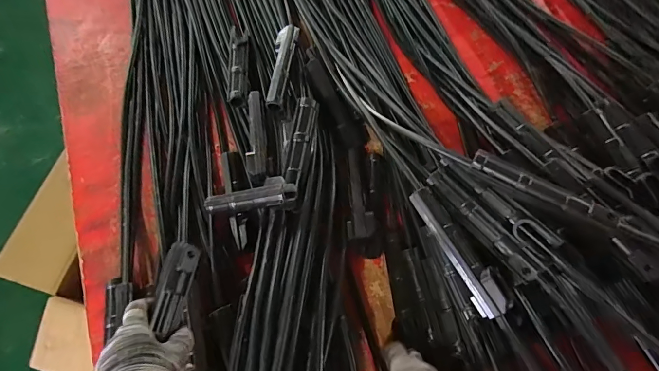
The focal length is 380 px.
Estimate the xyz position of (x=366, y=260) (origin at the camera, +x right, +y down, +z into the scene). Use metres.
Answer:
(0.052, 0.106, 0.538)

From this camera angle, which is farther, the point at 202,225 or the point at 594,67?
the point at 594,67

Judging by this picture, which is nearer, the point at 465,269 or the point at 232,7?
the point at 465,269

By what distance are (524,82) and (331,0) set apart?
36.2 centimetres

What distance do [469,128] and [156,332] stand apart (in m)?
0.508

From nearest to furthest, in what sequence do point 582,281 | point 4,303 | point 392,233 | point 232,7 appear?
1. point 582,281
2. point 392,233
3. point 232,7
4. point 4,303

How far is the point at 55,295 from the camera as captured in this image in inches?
34.22

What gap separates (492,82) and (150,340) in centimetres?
61.5

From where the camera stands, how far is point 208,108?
0.626m

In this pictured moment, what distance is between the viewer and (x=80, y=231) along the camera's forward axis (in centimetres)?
55.5

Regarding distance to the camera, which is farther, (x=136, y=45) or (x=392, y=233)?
(x=136, y=45)

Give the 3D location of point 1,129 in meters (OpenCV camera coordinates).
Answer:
(-1.160, -0.199, 1.342)

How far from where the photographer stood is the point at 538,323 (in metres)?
0.440

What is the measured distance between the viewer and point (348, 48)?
2.043 feet

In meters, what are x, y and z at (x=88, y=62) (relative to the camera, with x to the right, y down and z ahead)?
(-0.422, -0.216, 0.664)

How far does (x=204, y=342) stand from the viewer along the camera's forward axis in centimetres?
45.2

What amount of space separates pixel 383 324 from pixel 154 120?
46.8 centimetres

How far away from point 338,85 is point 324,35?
115mm

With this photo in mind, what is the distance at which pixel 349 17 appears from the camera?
0.670 metres

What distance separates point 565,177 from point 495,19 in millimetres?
359

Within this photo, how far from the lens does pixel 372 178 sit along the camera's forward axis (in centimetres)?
55.9

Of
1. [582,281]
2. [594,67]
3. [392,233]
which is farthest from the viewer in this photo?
[594,67]

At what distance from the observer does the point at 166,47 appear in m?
0.652
